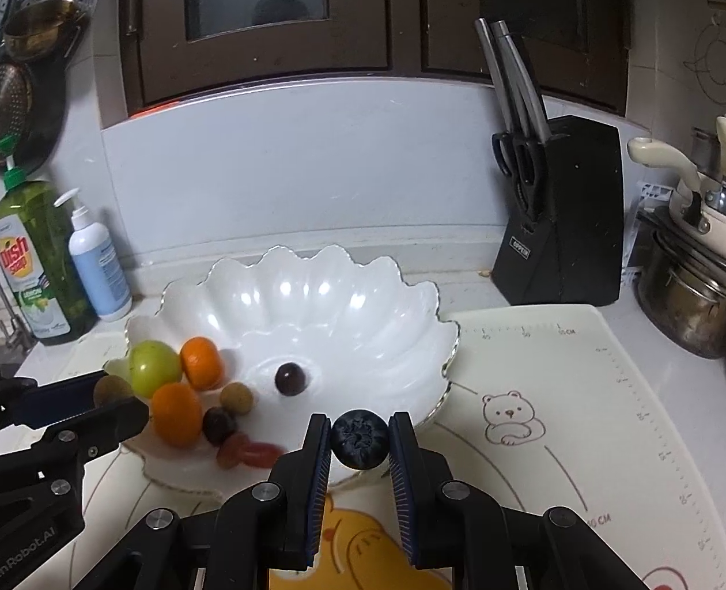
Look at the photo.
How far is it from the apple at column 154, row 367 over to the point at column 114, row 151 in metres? 0.312m.
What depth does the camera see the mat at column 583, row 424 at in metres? 0.252m.
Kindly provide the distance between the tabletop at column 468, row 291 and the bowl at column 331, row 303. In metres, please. 0.180m.
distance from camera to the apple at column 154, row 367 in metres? 0.234m.
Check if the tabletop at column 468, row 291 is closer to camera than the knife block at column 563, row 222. No.
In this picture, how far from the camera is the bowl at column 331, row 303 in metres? 0.360m.
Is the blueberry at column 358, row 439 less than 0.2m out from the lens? Yes.
